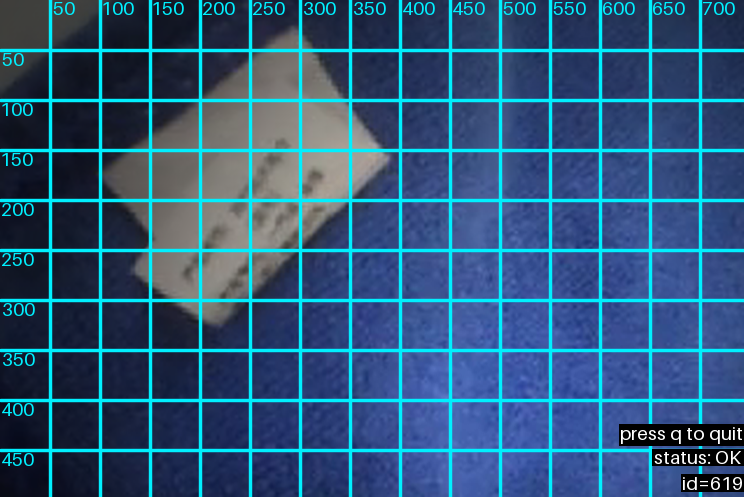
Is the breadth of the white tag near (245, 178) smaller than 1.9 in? Yes.
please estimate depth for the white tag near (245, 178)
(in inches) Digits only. 4.6
